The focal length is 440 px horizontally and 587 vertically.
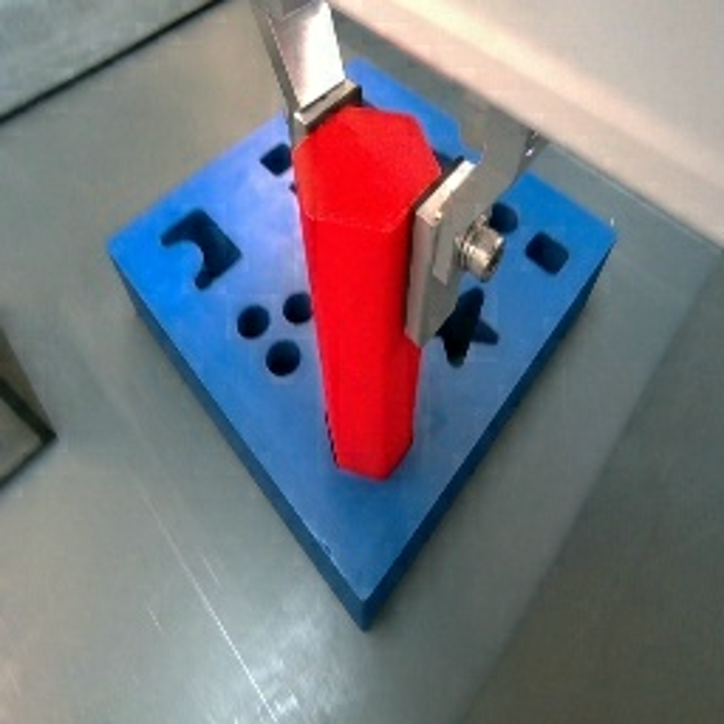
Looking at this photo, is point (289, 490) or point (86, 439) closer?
point (289, 490)

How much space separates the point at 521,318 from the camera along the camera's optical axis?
0.248 m

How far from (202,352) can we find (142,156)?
231mm

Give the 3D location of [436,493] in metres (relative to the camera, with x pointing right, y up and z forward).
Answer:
(0.039, -0.046, 0.205)

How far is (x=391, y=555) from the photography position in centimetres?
19.4

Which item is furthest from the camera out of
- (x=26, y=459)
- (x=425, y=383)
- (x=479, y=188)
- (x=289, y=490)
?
(x=26, y=459)

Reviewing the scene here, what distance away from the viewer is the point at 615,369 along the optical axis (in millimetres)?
290

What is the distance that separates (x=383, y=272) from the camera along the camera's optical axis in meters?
0.122

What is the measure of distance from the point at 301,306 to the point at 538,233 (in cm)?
15.4

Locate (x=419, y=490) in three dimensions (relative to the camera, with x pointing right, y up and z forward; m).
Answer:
(0.031, -0.045, 0.206)

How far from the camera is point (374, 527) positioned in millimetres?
199

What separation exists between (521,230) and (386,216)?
0.193 metres

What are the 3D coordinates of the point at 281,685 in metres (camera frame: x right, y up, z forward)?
(-0.035, -0.119, 0.215)

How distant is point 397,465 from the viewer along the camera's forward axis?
0.208 m

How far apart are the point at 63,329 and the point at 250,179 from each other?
0.513 feet

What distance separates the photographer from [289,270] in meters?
0.266

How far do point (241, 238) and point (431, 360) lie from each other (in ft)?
0.436

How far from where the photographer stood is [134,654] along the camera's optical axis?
0.728ft

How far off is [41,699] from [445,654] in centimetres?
19.9

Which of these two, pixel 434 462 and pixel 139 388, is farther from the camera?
pixel 139 388

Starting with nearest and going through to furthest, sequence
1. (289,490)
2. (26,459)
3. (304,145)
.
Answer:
1. (304,145)
2. (289,490)
3. (26,459)

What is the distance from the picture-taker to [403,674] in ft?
0.708
